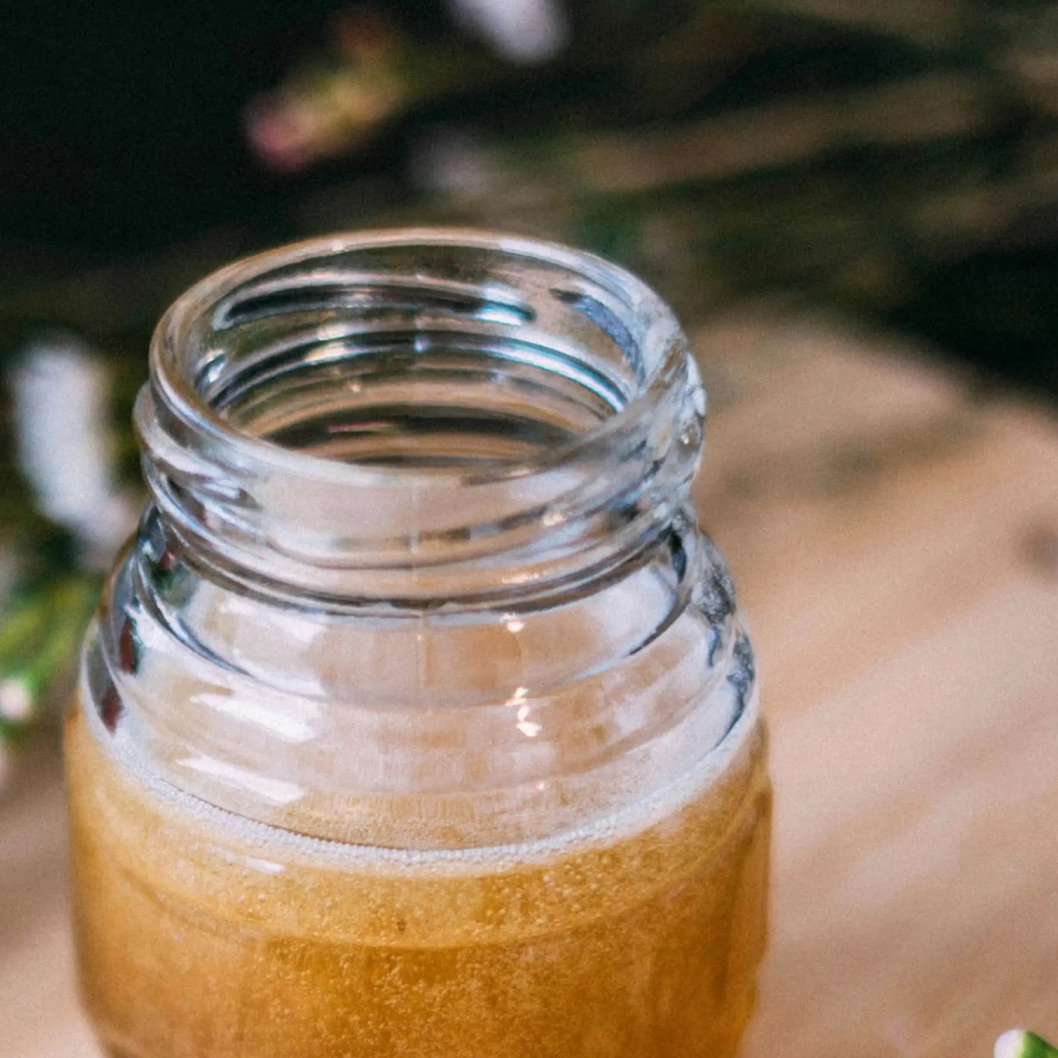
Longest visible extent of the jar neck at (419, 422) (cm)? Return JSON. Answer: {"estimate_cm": 5.0}
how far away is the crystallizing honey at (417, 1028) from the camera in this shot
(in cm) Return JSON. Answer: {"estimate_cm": 27.9}
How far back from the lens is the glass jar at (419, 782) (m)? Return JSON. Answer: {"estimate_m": 0.274}
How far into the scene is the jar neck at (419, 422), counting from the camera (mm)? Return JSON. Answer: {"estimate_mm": 307}
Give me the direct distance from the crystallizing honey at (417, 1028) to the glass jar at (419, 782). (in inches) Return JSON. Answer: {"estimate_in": 0.9}
